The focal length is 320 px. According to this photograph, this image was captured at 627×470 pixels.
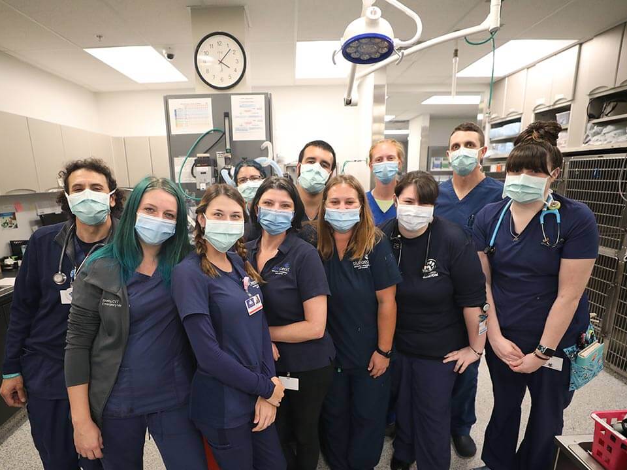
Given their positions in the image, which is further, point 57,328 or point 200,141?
point 200,141

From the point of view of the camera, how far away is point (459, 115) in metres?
8.46

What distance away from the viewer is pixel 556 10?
2.95m

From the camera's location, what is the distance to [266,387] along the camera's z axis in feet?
3.82

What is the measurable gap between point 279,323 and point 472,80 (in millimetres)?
5361

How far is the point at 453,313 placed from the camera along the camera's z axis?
5.03ft

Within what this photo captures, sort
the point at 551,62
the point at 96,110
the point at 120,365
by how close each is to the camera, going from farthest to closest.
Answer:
the point at 96,110, the point at 551,62, the point at 120,365

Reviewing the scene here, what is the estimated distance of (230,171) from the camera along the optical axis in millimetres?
2528

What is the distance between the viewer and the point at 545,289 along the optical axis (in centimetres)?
146

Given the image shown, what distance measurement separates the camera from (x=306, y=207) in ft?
6.39

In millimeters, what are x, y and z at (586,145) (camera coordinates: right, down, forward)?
(2751, -901, 3343)

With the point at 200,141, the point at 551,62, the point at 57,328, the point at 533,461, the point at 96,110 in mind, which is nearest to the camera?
the point at 57,328

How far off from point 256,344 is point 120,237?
2.10 feet

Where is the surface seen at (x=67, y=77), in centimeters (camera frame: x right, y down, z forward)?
(-324, -208, 403)

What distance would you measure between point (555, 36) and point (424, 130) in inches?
185

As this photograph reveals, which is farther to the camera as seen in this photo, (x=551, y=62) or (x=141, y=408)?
(x=551, y=62)

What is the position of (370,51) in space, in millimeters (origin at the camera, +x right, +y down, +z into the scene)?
(226, -735, 1287)

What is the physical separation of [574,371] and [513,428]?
442 millimetres

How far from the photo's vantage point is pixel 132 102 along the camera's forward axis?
4882mm

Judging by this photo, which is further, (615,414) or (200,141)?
(200,141)

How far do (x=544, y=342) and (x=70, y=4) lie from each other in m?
3.81

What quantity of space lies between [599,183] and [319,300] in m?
2.90

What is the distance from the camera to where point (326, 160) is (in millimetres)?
1895
